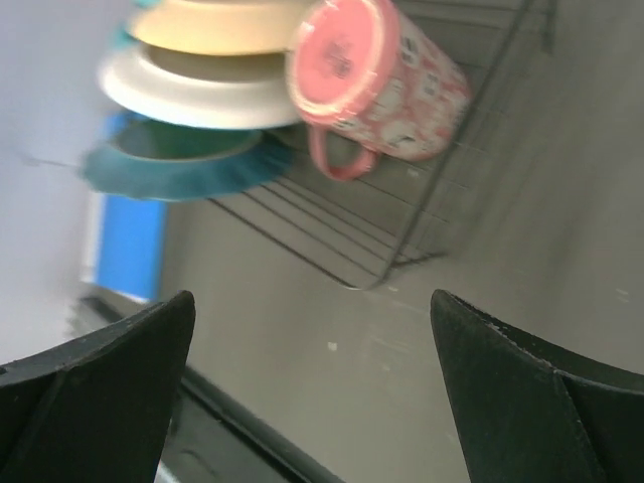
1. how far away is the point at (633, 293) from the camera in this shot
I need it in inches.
10.1
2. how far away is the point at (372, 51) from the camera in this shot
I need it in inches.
9.0
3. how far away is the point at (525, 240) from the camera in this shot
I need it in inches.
11.7
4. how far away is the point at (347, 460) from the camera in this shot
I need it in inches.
14.9
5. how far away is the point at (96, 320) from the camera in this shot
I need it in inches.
28.7
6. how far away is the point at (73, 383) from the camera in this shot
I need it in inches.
3.0
